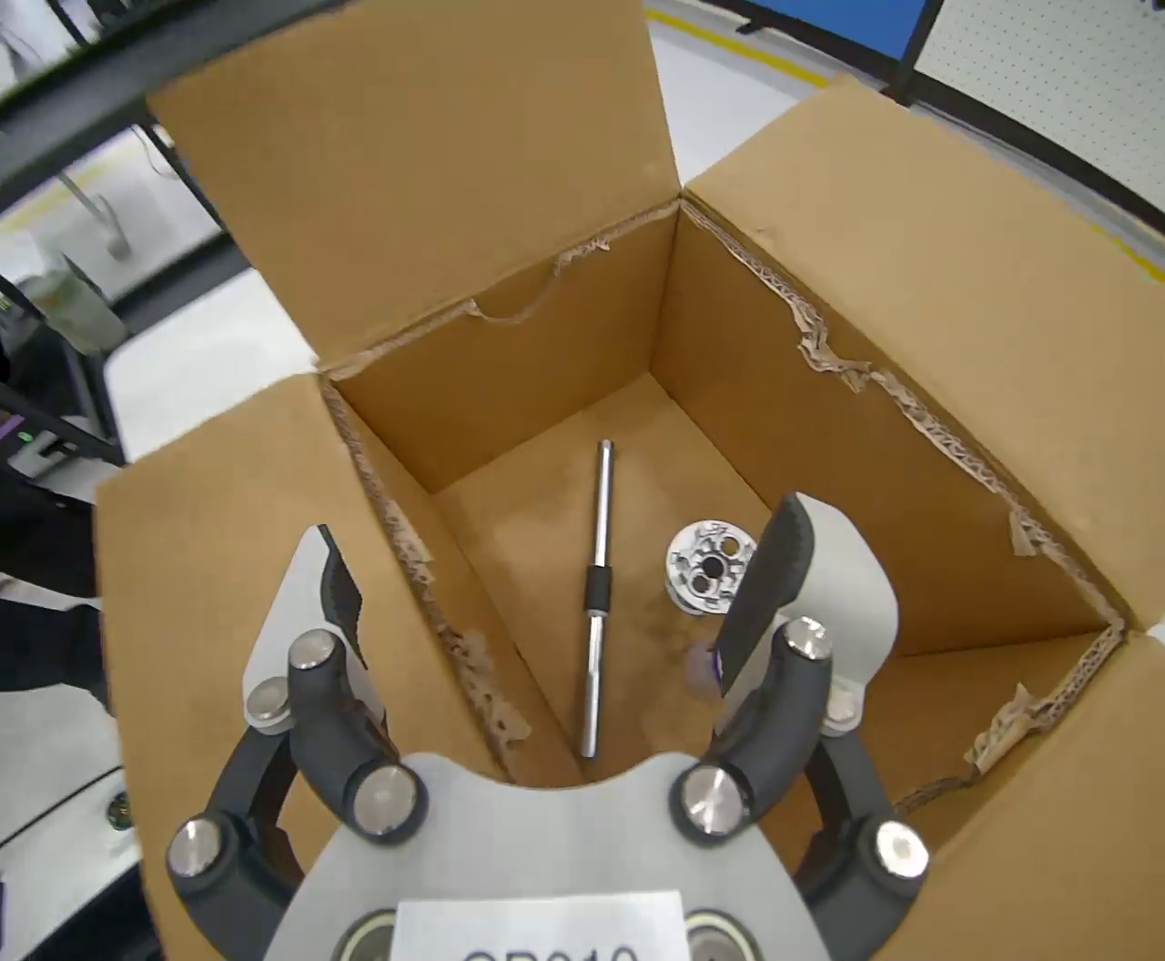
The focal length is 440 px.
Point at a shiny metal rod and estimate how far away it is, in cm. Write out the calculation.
Pixel: (596, 605)
Edge pixels: (587, 757), (607, 439)
Size in the image = √((607 - 587)² + (757 - 439)²) = 319 px
Physical size ≈ 22.1 cm
Distance from the camera = focal length · physical size / size in the image = 440 · 22.1 / 319 = 30.5 cm
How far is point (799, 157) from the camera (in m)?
0.235
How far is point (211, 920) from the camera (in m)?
0.063
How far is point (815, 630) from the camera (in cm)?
8.0
